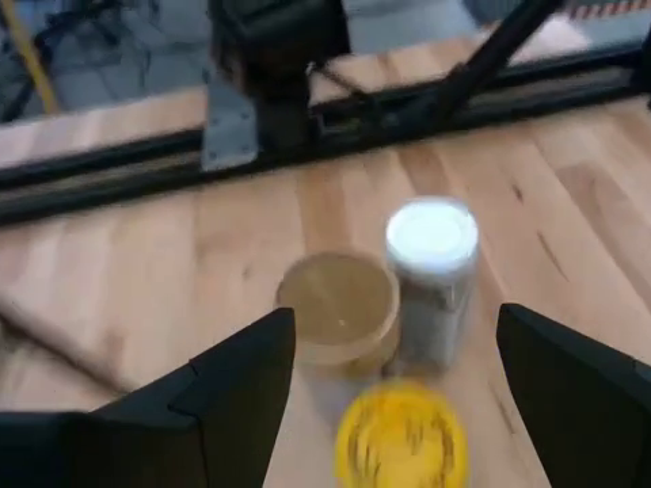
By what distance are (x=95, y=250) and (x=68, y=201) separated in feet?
0.212

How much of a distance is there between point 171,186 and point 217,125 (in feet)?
0.248

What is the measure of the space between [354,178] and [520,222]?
0.150 m

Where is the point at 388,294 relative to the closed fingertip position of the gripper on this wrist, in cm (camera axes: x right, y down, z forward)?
(0.8, 0.2, 8.2)

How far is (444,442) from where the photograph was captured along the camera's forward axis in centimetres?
15.0

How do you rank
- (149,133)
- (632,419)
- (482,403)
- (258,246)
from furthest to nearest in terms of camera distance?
(149,133)
(258,246)
(482,403)
(632,419)

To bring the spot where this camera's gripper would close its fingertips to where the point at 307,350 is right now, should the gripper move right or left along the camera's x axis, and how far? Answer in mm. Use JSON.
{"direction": "left", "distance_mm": 27}

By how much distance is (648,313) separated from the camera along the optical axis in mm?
273

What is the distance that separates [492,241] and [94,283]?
0.323 metres

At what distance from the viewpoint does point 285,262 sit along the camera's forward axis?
35.5 cm

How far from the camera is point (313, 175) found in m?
0.416

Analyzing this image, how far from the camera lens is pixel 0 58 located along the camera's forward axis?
7.831 feet

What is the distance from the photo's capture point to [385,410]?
0.525ft

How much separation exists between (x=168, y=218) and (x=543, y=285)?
0.319m

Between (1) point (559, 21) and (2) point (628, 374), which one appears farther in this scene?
(1) point (559, 21)

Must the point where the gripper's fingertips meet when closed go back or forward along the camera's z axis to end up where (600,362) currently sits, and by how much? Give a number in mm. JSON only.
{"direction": "back", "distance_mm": 38}

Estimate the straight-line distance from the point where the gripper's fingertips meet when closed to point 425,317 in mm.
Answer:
122

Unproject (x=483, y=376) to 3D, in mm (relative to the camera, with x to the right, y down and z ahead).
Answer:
(100, 83, 268)

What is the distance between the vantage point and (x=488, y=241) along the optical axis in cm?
33.3

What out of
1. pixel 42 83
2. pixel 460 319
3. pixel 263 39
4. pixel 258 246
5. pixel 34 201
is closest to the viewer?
pixel 460 319

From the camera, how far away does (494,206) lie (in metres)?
0.354

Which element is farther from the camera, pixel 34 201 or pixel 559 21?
pixel 559 21

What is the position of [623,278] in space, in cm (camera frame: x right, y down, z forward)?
(21.1, 2.4, 29.2)

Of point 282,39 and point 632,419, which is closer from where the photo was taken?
point 632,419

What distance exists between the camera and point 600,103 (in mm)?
414

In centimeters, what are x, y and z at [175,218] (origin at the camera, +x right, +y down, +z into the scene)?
(-13.4, -2.2, 40.7)

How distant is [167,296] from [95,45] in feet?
8.558
